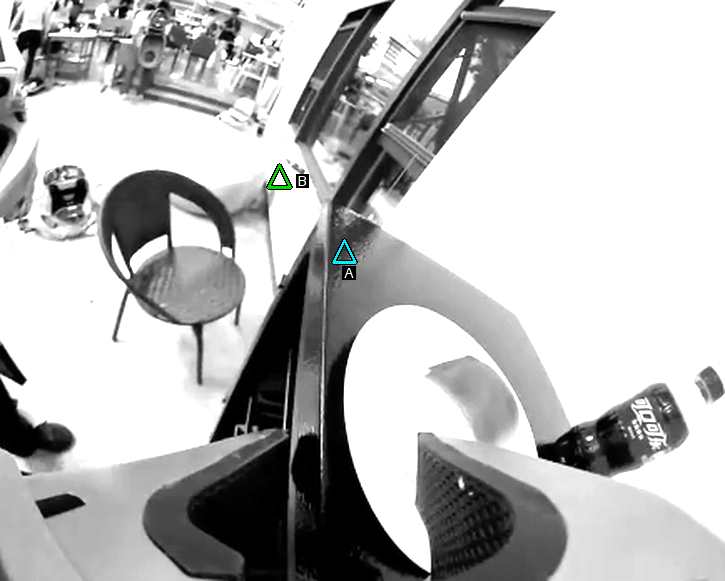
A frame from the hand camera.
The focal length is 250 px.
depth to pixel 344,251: 163 mm
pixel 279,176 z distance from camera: 1928 mm
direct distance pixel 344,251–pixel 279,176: 2092 mm
